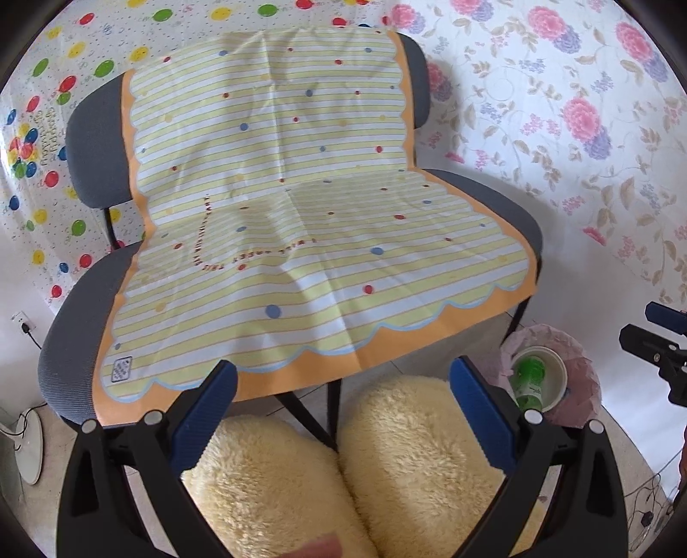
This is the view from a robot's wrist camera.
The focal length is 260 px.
Query: For the surface at x=297, y=204 and the surface at x=234, y=478, how much farther from the camera is the first?
Result: 24.0 centimetres
Query: For the surface at x=365, y=192 and the surface at x=411, y=258, how much farther from the camera is the first?
Result: 15.0 centimetres
Query: For the surface at x=443, y=220 and the surface at x=358, y=422, how much farther from the camera is the first?
Result: 13.4 centimetres
Query: Please report the distance between the lens and the surface at x=533, y=334.
Result: 42.7 centimetres
Query: Give the 3D distance separating the surface at x=234, y=478 and the surface at x=358, y=422.
Result: 12.3 centimetres
Query: Please estimate how far the surface at x=411, y=258 lies from the surface at x=533, y=334.
Result: 35.6 centimetres
